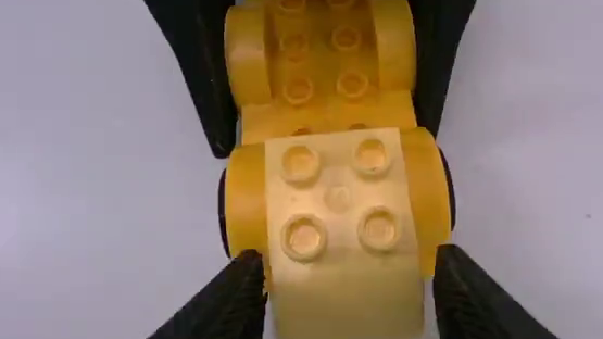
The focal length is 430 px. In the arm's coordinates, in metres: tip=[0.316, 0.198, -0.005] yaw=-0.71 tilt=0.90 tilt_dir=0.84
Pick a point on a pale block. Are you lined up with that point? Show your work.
Pale block: pixel (343, 196)
Where the gripper would land if lowered straight down: (352, 270)
Offset right in the picture ≈ -0.002 m
Offset up in the picture ≈ 0.016 m
Picture right, in the arm's axes = (cos(yaw), sin(yaw)) = (cos(-0.71), sin(-0.71)) = (0.758, -0.652)
Picture up, in the arm's axes = (-sin(yaw), cos(yaw)) = (0.652, 0.758)
Move = offset right × picture right + offset up × picture up = -0.002 × (0.758, -0.652) + 0.016 × (0.652, 0.758) = (0.009, 0.013) m
Goal = tip + move = (0.316, 0.198) + (0.009, 0.013) = (0.325, 0.211) m
Distance to move = √(0.009² + 0.013²) = 0.016 m
Lined up (within 0.02 m)? 0.016 < 0.02, so yes
